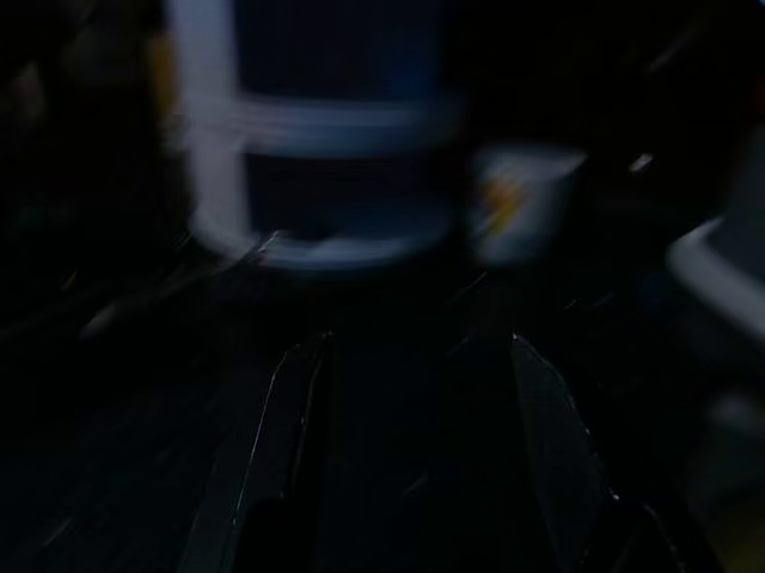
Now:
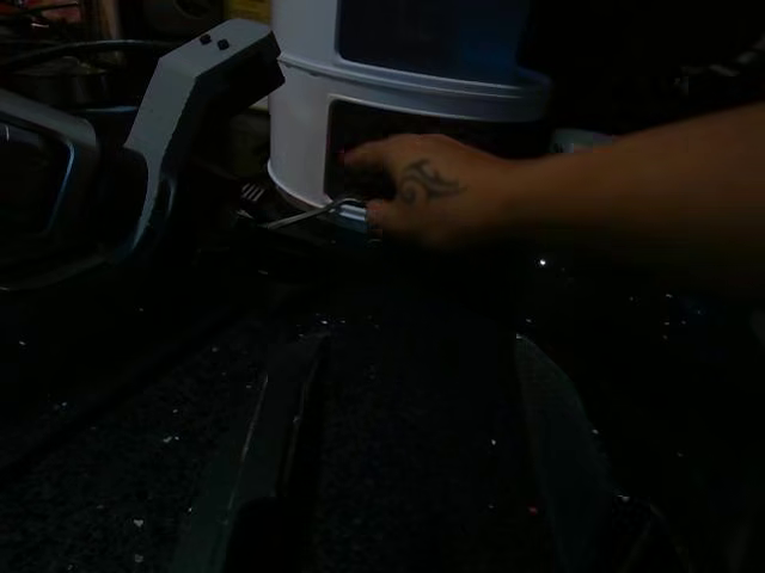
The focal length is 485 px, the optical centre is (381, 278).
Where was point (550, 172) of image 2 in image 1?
moved
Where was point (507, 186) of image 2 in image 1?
moved
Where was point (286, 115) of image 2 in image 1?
[204, 159]
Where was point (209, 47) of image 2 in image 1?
moved
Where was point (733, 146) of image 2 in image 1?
moved
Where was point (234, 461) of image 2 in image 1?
on the gripper
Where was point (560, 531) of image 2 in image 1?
on the gripper
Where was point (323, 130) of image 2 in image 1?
[240, 172]
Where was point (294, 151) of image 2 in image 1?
[217, 194]
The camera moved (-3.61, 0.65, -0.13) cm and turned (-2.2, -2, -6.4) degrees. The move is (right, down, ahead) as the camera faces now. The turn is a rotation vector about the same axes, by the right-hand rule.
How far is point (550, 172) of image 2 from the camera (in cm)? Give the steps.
In image 1: it moved, so can't triangulate
Depth by eye: about 23.3 cm
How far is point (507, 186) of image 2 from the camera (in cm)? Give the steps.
In image 1: it moved, so can't triangulate
Depth by eye: about 24.4 cm
